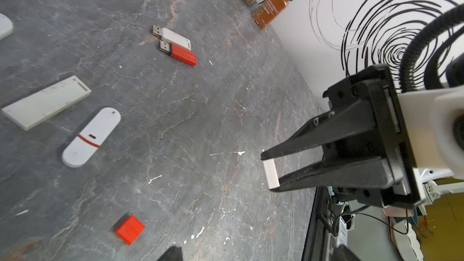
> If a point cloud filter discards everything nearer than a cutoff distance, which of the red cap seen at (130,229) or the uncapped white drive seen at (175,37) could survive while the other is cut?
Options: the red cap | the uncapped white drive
the uncapped white drive
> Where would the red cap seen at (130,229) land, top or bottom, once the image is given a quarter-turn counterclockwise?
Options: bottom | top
bottom
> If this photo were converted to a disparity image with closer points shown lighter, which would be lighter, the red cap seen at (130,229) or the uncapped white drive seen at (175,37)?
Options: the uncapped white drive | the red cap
the red cap
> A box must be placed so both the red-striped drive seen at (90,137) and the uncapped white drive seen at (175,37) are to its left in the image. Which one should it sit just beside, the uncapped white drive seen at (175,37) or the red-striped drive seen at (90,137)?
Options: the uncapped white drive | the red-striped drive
the uncapped white drive
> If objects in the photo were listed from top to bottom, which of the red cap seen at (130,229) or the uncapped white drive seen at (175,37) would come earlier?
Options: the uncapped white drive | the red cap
the uncapped white drive
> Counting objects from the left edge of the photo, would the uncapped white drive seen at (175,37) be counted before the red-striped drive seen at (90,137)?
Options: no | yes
no
